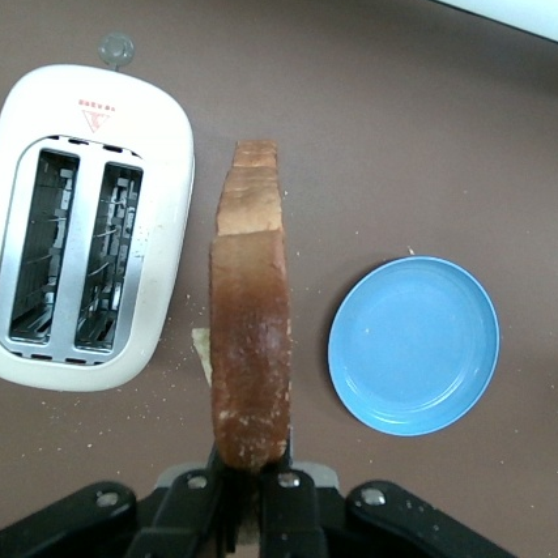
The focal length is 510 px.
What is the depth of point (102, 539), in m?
0.103
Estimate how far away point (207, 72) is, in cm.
50.0
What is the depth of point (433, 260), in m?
0.544
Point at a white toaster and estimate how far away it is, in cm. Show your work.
Position in the image: (80, 246)
Edge pixels: (52, 388), (108, 70)
Size in pixels = sqrt((108 - 52)^2 + (388 - 70)^2) = 323 px
Physical size ≈ 21.5 cm
Depth = focal length * physical size / size in pixels = 510 * 21.5 / 323 = 33.9 cm
